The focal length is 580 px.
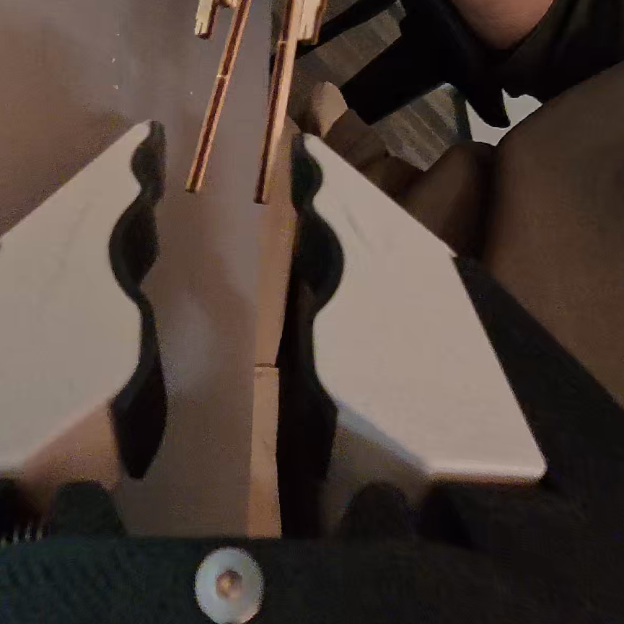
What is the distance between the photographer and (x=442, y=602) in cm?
5.8

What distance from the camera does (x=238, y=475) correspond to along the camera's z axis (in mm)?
209

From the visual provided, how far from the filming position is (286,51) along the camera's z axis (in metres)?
0.122

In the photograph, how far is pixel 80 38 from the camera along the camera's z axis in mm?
179
